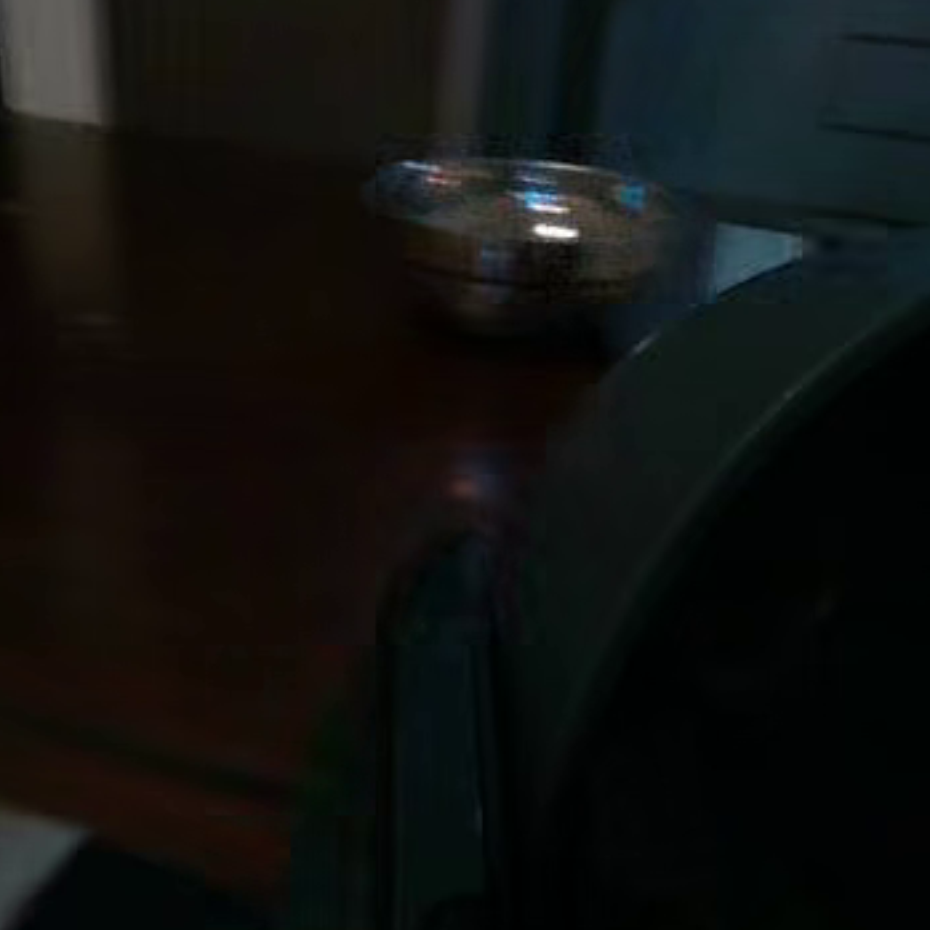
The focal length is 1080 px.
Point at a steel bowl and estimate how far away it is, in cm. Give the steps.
Pixel: (520, 246)
Edge pixels: (403, 245), (656, 245)
Span in pixels = 656 - 403 = 253 px
Actual span ~ 12.4 cm
Depth = focal length * actual span / span in pixels = 1080 * 12.4 / 253 = 52.9 cm
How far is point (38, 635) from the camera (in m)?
0.339
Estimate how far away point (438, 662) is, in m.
0.079
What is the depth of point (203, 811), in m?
0.288
